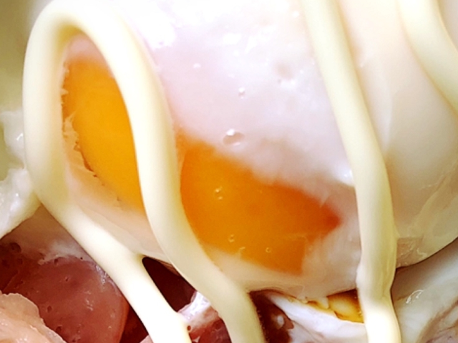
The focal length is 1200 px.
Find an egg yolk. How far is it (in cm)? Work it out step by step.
Pixel: (203, 180)
Edge pixels: (63, 98), (307, 247)
Span in pixels = sqrt((307 - 63)^2 + (247 - 98)^2) = 286 px
Real span ≈ 3.6 cm
Distance from the camera = focal length * real span / span in pixels = 1200 * 3.6 / 286 = 15.1 cm
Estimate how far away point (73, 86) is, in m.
0.15
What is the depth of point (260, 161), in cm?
14.9
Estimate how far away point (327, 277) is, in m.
0.16
